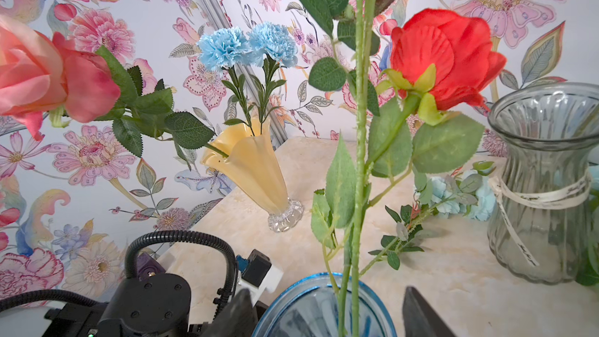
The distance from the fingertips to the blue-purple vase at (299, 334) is 11.1 centimeters.
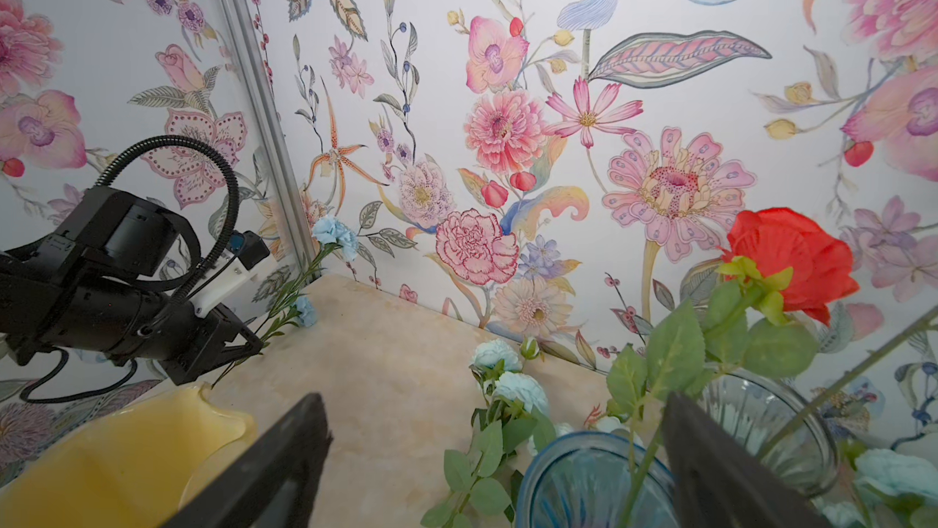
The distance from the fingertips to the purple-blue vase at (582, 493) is 18.9 centimeters.
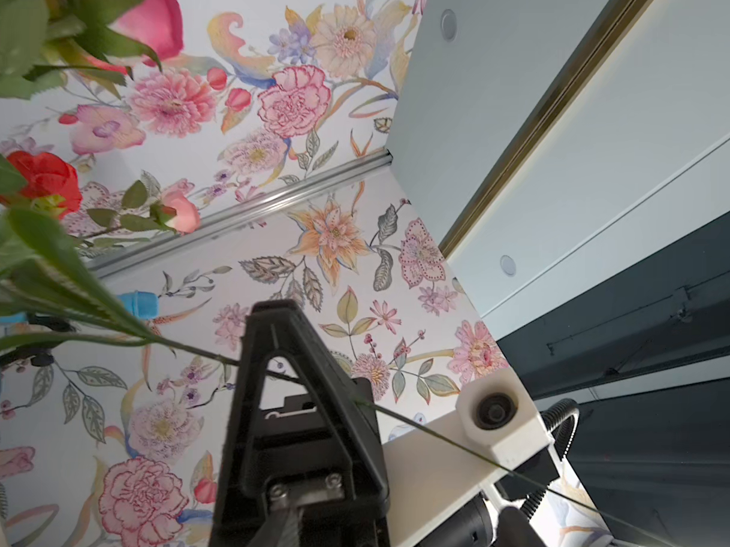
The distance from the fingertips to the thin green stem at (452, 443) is 8.8 centimeters.
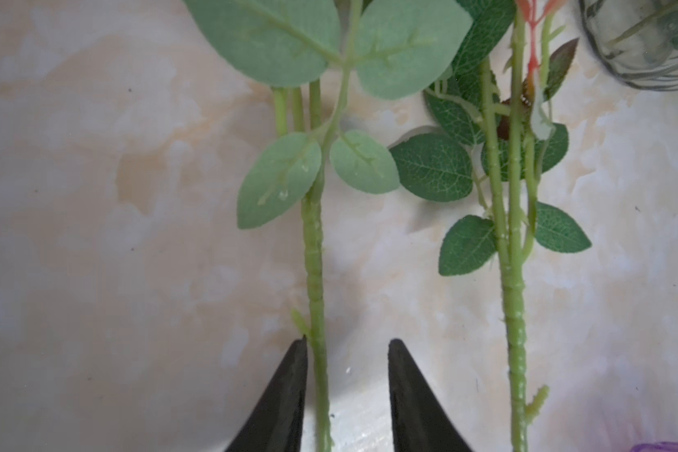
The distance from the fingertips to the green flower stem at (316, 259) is 3.4 centimeters.
